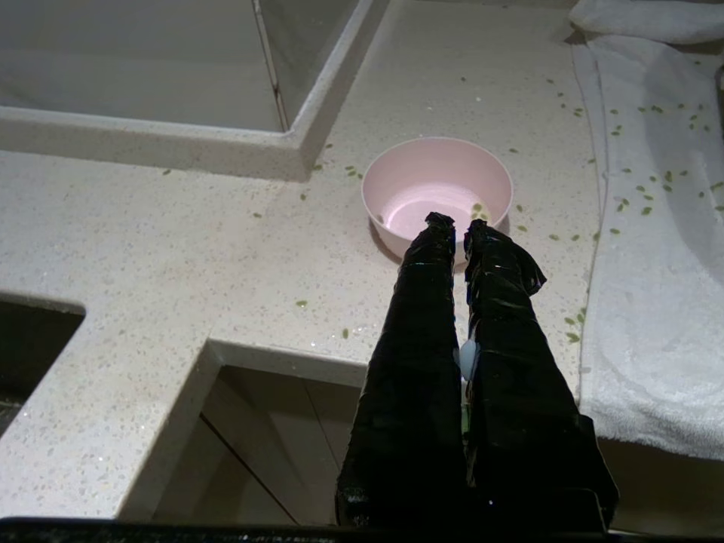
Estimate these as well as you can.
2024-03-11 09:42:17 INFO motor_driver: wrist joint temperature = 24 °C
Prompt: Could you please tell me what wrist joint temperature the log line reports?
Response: 24 °C

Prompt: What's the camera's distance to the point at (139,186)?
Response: 48.4 centimetres.

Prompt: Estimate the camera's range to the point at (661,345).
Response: 33.6 centimetres.

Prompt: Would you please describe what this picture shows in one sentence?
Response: A black gripper reaches towards a pink bowl on a pale speckled countertop, with small green pieces scattered around and a white cloth on the right.

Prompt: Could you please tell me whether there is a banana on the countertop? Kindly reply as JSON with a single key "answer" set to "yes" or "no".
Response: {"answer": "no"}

